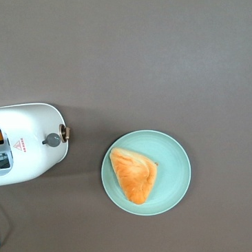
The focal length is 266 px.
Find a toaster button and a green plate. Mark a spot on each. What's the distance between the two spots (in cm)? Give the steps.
Toaster button: pixel (66, 133), depth ≈ 55.0 cm
Green plate: pixel (173, 178), depth ≈ 60.2 cm
Gap across the image ≈ 24.7 cm
Depth gap = 60.2 - 55.0 = 5.2 cm
Straight-line distance = sqrt(gap across the image^2 + depth gap^2) = sqrt(24.7^2 + 5.2^2) = 25.2 cm
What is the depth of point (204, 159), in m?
0.597
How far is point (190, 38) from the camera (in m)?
0.539
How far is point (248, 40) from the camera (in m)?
0.537
